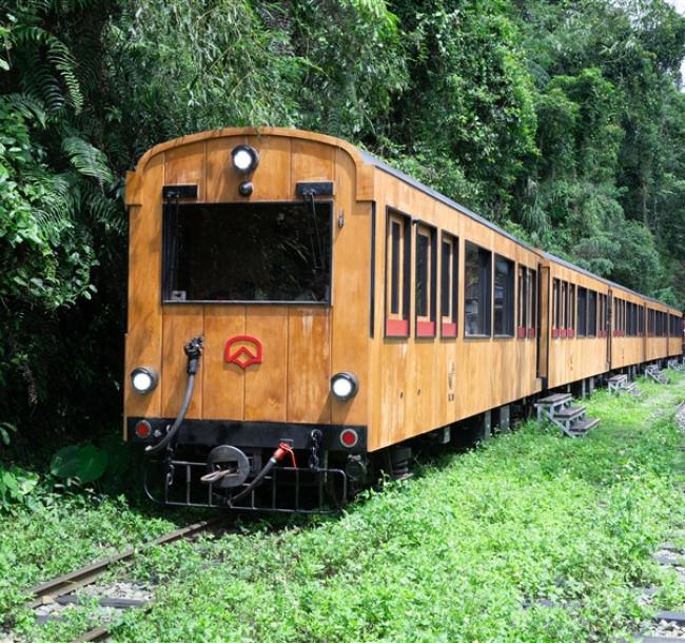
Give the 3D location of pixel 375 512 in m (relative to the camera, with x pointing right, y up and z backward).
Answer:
(0.24, -1.39, -7.39)

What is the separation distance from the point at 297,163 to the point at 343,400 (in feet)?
6.13

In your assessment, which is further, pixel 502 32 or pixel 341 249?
pixel 502 32

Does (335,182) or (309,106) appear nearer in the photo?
(335,182)

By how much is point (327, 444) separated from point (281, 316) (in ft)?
3.41

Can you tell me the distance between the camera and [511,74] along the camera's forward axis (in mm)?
21859

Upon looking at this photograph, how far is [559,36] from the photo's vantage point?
125ft

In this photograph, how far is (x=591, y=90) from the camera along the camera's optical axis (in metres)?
33.2

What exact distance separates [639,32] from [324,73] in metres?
34.1

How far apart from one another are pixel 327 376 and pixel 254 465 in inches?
35.2

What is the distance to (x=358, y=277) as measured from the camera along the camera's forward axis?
7691 millimetres

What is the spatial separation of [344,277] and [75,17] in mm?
3990

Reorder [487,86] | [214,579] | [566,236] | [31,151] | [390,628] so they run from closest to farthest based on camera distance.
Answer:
[390,628] → [214,579] → [31,151] → [487,86] → [566,236]

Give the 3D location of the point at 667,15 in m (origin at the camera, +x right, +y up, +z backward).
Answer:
(14.00, 13.19, -43.75)

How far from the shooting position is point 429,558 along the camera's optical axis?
6316 millimetres

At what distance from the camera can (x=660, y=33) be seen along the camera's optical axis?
43.7 m

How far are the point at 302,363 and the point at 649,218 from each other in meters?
50.3

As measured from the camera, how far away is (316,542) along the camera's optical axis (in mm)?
6801

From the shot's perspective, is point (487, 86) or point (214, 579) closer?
point (214, 579)

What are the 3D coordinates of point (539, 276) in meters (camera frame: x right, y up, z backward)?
(3.15, 0.72, -16.27)

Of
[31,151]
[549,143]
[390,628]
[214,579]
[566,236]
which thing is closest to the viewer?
[390,628]

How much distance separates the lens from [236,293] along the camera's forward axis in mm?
7977

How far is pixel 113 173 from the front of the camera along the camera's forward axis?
9758mm
